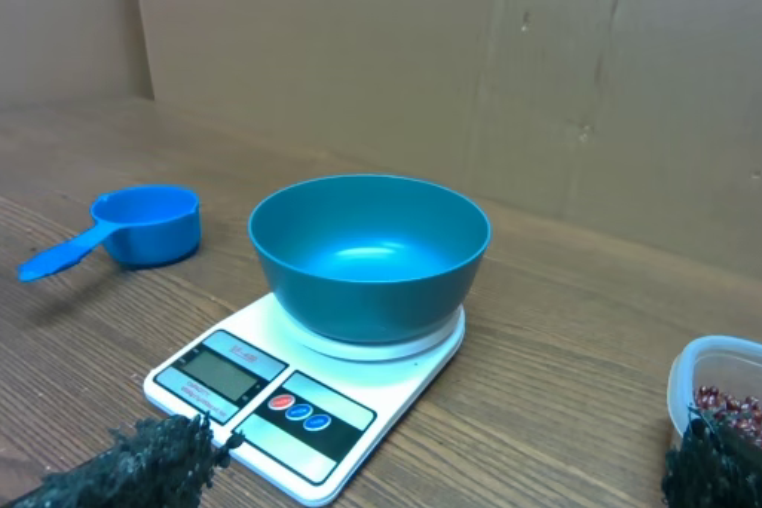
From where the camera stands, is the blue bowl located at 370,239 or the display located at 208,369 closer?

The display

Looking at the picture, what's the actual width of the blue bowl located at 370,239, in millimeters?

134 mm

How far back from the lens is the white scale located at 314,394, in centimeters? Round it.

30 cm

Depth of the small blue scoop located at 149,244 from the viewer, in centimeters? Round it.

43 cm

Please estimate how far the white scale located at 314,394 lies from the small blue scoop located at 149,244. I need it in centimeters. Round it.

24 cm

